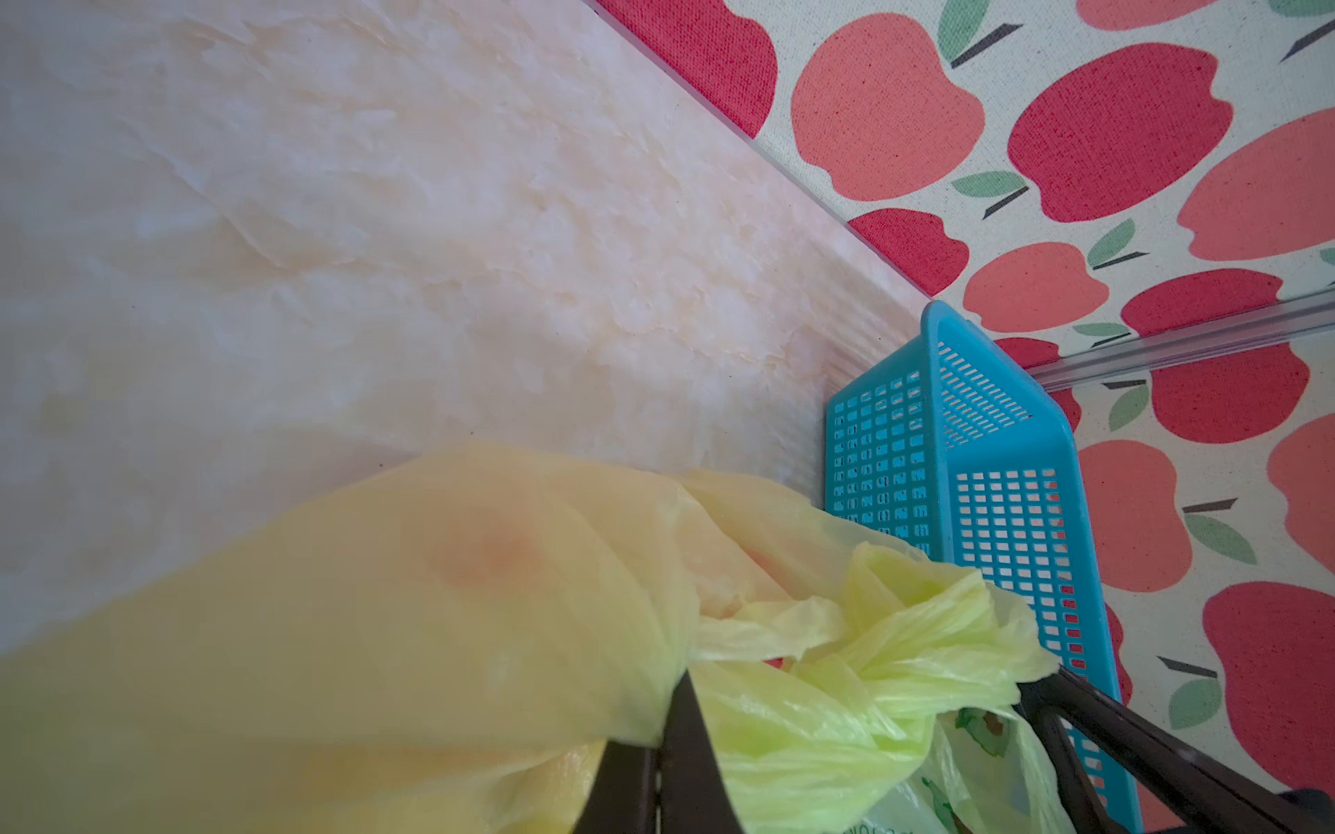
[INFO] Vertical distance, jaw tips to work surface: 14.6 cm
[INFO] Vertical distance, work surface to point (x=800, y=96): 3.4 cm
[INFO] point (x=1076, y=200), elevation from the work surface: 14.4 cm
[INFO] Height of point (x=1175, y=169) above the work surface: 21.0 cm
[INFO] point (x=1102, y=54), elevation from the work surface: 20.0 cm
